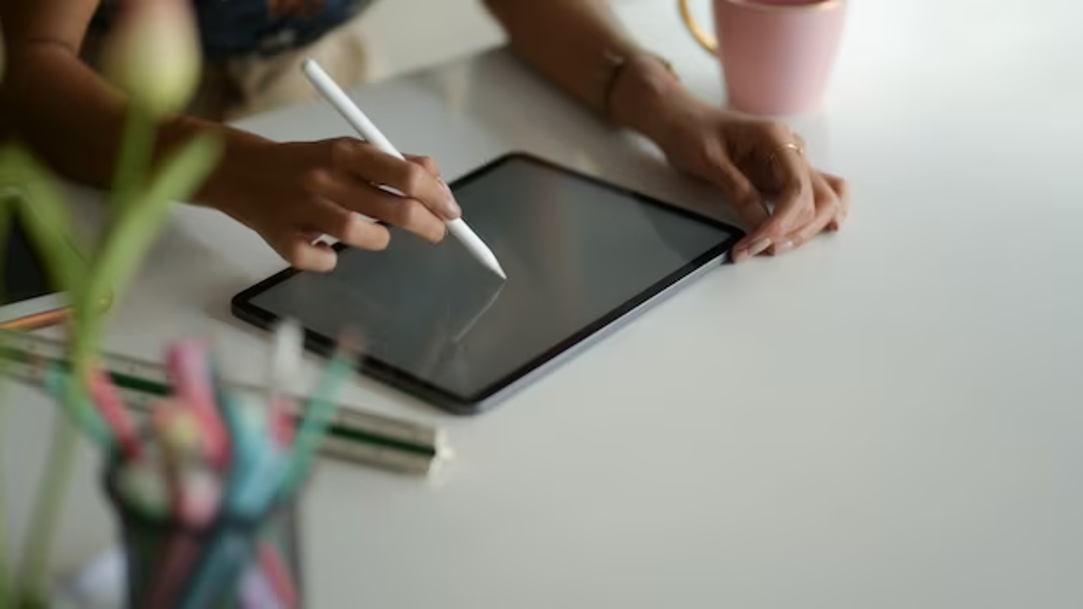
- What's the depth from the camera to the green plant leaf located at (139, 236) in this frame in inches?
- 30.8 in.
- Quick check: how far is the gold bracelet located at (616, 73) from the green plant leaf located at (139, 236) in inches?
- 27.8 in.
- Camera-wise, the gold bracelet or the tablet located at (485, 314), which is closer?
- The tablet.
